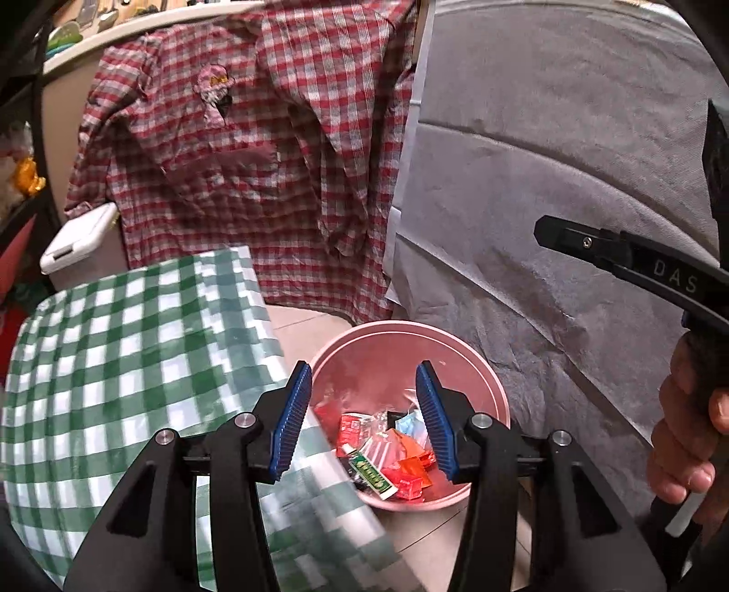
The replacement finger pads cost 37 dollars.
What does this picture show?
A gripper with two blue-padded fingers is held beside a table with a green and white checked cover, above a round pink container holding small colourful packets, with red checked cloth and grey sheeting behind.
Estimate depth: the spot at pixel (400, 153). Reply in plain English.
0.420m from the camera.
Using depth, how far is the pale tiled floor at (300, 323) from the round pink plastic bin at (469, 359)? Reply in plain English.
Around 0.488m.
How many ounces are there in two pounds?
There are 32 ounces in two pounds.
The spot at pixel (297, 473) or the round pink plastic bin at (469, 359): which one is nearer the camera? Reply in plain English.
I'd say the spot at pixel (297, 473).
Depth estimate for the pale tiled floor at (300, 323), please. Reply in plain English.
Approximately 0.732m.
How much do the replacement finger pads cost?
The replacement finger pads cost 37 dollars.
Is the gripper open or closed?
It is open.
